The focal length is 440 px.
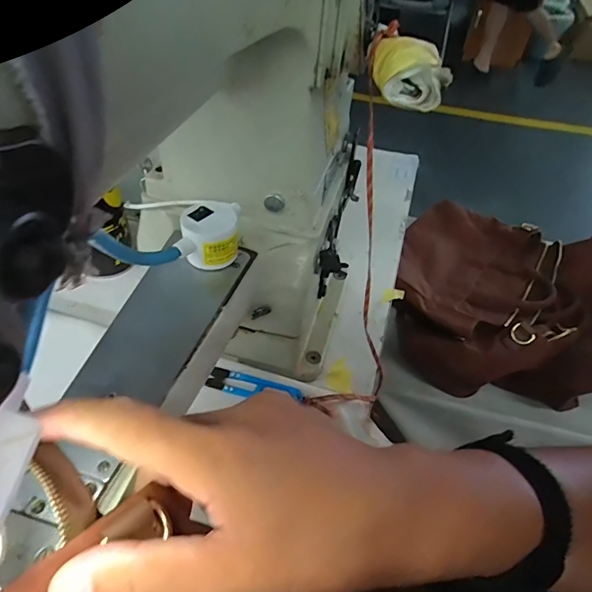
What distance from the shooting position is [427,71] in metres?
0.229

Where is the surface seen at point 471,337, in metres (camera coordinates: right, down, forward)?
(0.242, 0.058, 0.603)

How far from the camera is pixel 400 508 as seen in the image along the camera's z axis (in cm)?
17.7

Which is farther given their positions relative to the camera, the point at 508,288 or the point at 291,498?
the point at 508,288

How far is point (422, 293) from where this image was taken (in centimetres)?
67.5

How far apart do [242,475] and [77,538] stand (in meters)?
0.079

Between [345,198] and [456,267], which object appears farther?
[456,267]

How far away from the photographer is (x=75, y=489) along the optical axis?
0.192 metres

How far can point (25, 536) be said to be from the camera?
0.179m

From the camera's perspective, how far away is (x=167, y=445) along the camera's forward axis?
16.4cm

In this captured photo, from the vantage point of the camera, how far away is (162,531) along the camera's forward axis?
192mm

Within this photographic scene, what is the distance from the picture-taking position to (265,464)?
165 mm

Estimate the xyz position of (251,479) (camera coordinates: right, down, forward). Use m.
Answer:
(-0.016, 0.068, 0.161)

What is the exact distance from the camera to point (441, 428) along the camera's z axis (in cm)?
66.5

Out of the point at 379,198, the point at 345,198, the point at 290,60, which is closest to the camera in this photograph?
the point at 290,60

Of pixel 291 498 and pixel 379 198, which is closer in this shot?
pixel 291 498

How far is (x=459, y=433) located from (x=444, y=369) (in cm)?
10.4

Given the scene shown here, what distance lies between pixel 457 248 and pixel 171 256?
607mm

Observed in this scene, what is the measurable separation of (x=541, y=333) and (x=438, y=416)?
189mm

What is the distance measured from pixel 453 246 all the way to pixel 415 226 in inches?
2.95

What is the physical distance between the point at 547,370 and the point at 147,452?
0.564 metres

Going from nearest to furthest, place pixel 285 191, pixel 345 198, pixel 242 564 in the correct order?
pixel 242 564 < pixel 285 191 < pixel 345 198

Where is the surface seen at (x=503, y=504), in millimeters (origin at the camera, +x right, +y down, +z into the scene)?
(99, 99, 209)
